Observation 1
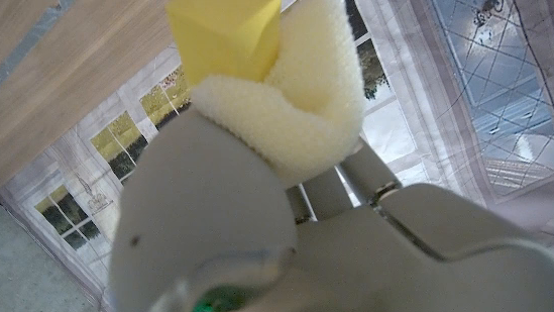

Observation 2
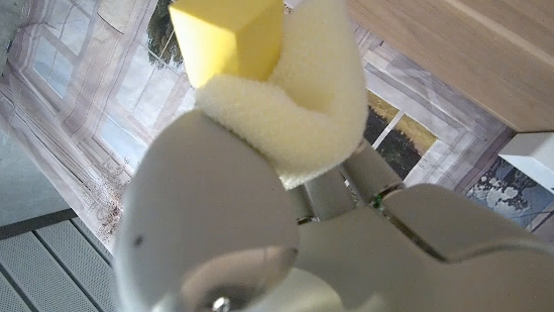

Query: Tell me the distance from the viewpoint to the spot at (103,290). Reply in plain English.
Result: 116.4 cm.
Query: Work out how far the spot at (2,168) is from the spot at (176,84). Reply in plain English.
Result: approx 109.7 cm
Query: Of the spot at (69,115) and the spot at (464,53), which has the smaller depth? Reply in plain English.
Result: The spot at (464,53), by the look of it.
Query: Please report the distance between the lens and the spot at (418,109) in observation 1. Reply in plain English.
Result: 49.0 cm, roughly.
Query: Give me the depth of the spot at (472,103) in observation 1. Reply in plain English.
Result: Depth: 48.3 cm.
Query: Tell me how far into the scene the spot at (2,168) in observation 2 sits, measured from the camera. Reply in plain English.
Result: The spot at (2,168) in observation 2 sits about 92.5 cm away.
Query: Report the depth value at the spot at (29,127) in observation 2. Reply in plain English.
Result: 69.2 cm from the camera.
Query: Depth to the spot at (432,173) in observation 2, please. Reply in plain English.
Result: Roughly 48.7 cm from the viewpoint.
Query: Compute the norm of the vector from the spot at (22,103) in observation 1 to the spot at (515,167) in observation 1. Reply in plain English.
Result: That's roughly 92.6 cm.
